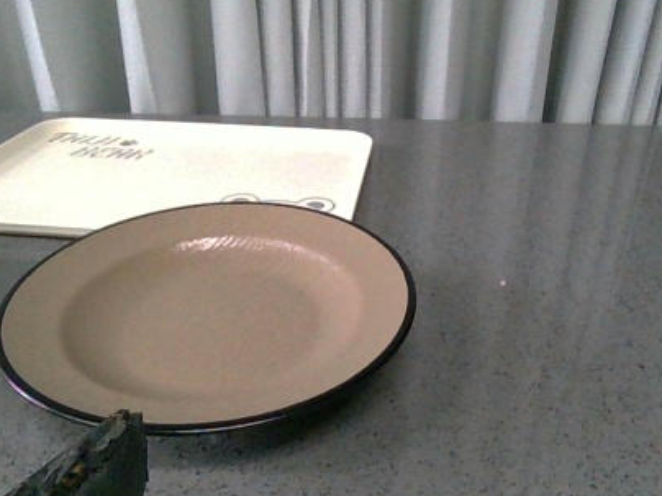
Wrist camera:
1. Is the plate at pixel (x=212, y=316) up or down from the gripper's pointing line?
down
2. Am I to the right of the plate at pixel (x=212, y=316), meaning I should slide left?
yes
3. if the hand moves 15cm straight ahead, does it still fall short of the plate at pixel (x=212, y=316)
yes
